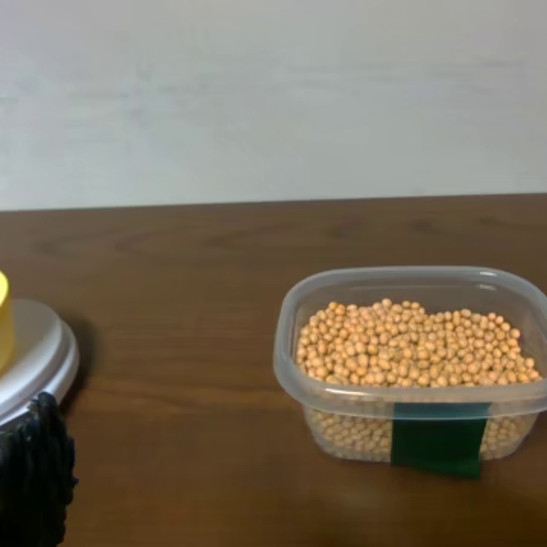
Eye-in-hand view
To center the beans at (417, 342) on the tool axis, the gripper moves 6.5 centimeters right and 8.8 centimeters down.
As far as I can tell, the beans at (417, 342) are 29.1 centimeters from the camera.
